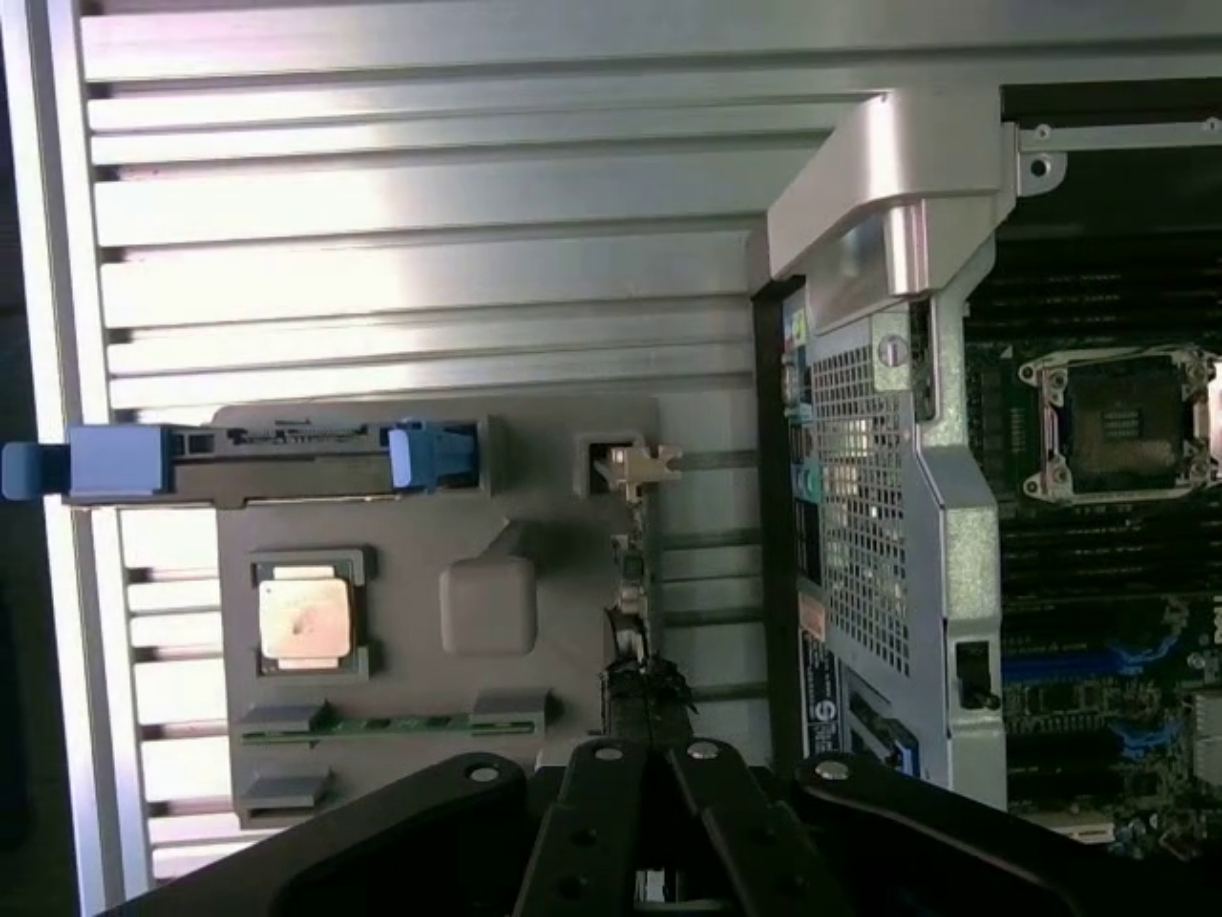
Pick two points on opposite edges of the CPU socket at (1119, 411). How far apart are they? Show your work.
Real span ≈ 7.5 cm
Endpoints: (1117, 348), (1124, 500)
Apparent span = √((1124 - 1117)² + (500 - 348)²) = 152 px
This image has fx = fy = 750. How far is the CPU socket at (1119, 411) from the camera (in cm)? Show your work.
Depth = focal length · real span / apparent span = 750 · 7.5 / 152 = 37.0 cm
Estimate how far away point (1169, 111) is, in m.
0.209
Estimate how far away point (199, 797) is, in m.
0.379
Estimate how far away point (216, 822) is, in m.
0.380
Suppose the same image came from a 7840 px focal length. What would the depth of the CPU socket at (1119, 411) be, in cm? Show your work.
Depth = focal length · real span / apparent span = 7840 · 7.5 / 152 = 386.8 cm
